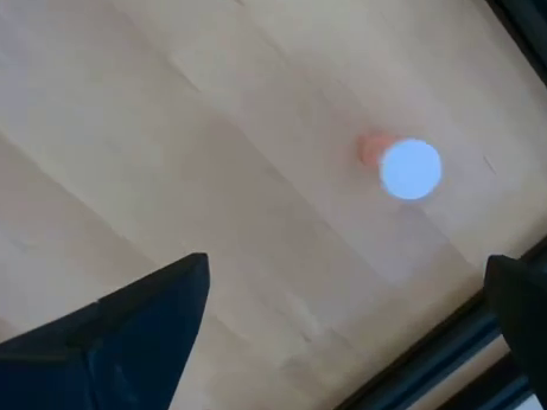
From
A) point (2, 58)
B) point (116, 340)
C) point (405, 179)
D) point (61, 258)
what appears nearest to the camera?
point (116, 340)

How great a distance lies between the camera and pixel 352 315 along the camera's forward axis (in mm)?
248

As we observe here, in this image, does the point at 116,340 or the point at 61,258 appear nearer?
the point at 116,340

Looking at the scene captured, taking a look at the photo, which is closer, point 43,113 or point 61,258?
point 43,113

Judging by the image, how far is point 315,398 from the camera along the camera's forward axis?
266mm

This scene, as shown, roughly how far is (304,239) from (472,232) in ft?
0.348

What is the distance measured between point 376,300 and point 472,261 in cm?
6.7

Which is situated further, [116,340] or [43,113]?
[43,113]

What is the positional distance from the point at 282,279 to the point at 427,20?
0.559 feet

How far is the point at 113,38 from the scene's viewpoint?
20.9cm

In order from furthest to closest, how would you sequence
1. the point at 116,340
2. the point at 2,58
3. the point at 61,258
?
the point at 61,258
the point at 2,58
the point at 116,340

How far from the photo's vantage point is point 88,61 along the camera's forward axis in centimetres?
21.3

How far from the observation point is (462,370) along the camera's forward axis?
25.4cm

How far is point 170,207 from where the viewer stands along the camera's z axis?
23.3cm

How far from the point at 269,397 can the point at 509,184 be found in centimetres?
21.1

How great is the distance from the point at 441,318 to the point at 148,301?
0.224 metres

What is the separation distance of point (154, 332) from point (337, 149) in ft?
0.532

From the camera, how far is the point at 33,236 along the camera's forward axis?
0.240 metres

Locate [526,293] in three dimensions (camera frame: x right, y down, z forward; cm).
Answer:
(5.8, 2.0, 8.2)

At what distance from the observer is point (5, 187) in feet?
0.762

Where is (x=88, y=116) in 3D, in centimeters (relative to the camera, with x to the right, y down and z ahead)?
(-10.0, -4.8, 22.0)

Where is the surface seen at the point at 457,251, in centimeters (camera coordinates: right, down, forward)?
(11.7, 3.0, 23.5)

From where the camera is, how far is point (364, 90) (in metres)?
0.211
